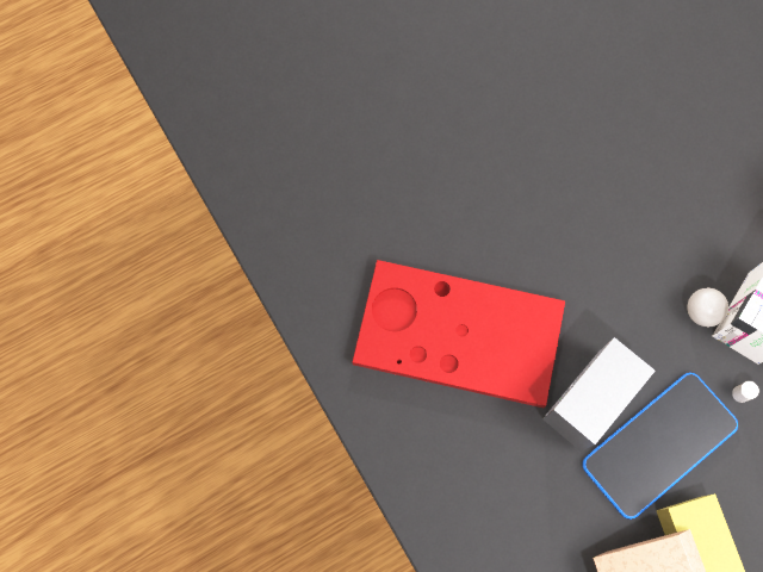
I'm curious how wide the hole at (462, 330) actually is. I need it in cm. about 1.3 centimetres
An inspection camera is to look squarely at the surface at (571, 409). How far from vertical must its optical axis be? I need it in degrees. about 0°
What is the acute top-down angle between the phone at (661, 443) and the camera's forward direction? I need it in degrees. about 52°
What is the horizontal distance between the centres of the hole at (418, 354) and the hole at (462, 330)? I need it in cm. about 5.1 centimetres
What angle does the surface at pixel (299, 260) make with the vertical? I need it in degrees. about 90°
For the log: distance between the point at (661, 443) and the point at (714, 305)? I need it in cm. about 14.8 centimetres
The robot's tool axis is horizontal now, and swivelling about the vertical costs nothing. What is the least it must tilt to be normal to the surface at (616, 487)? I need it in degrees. about 90°
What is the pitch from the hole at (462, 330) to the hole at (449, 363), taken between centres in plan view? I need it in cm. about 3.7 centimetres
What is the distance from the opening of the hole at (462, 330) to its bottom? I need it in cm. about 0.3 centimetres
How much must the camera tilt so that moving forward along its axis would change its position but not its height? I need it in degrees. about 74°
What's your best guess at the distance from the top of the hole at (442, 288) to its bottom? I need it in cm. about 1.2 centimetres
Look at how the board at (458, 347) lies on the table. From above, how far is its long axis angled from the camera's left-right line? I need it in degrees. about 13°
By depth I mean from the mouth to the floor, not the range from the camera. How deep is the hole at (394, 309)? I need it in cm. about 0.6 centimetres
